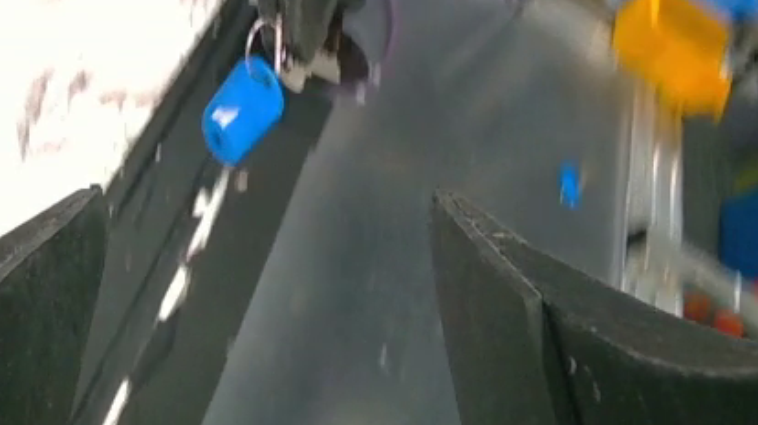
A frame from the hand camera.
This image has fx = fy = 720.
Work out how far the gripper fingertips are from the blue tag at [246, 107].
approximately 7.9 cm
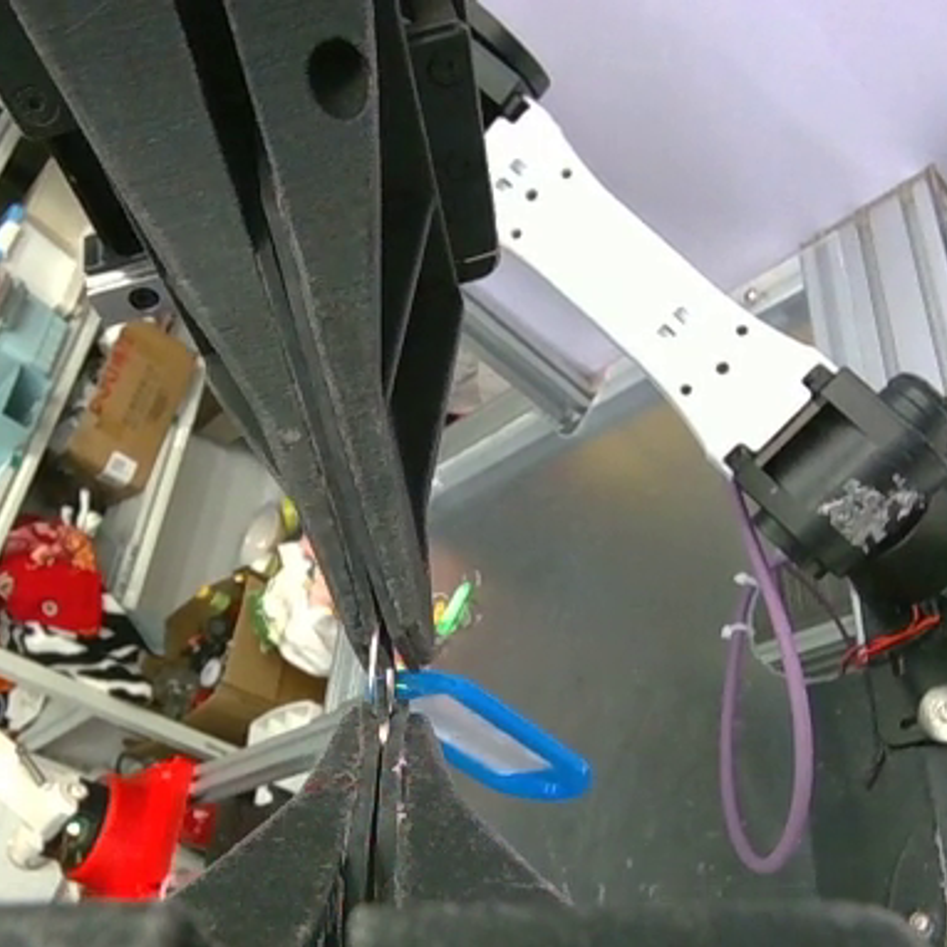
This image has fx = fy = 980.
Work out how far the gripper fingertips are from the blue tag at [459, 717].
approximately 1.3 cm
